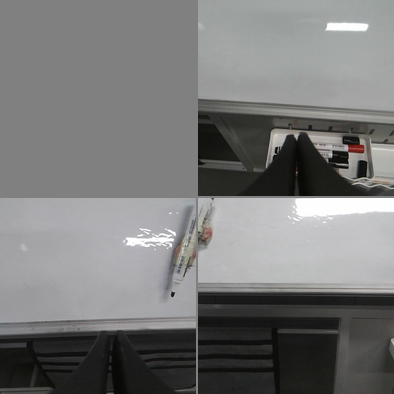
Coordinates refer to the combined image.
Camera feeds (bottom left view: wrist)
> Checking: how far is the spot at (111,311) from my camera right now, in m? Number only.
0.305
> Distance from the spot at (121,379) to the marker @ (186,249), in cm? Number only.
22.2
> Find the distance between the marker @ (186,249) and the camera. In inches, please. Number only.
9.9
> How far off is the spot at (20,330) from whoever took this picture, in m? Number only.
0.313
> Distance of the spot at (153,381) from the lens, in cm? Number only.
7.0
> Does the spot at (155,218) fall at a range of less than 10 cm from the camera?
nope
